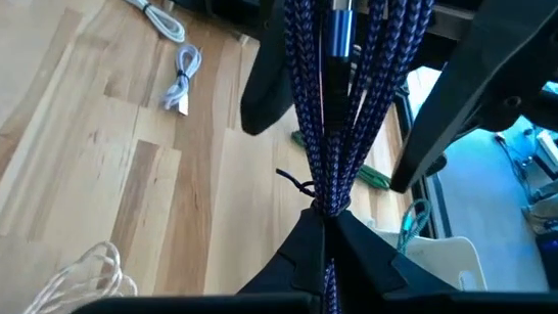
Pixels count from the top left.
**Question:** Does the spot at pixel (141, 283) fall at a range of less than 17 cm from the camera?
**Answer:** Nope

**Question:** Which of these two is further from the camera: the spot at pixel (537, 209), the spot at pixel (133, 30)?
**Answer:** The spot at pixel (537, 209) is deeper.

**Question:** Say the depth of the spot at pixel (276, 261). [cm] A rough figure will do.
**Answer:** It's 7 cm away.

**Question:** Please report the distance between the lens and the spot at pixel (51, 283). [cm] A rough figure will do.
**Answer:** Maybe 25 cm.

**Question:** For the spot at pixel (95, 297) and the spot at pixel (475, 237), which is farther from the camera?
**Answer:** The spot at pixel (475, 237) sits farther back.

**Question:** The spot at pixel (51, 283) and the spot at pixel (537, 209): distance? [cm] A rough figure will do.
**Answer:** Roughly 307 cm in a straight line.

